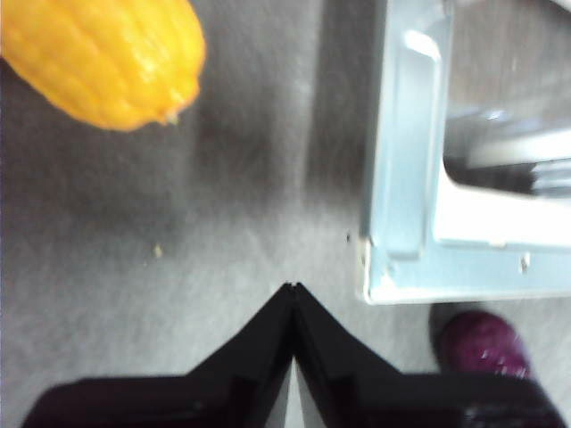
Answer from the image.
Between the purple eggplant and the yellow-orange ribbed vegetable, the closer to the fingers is the yellow-orange ribbed vegetable.
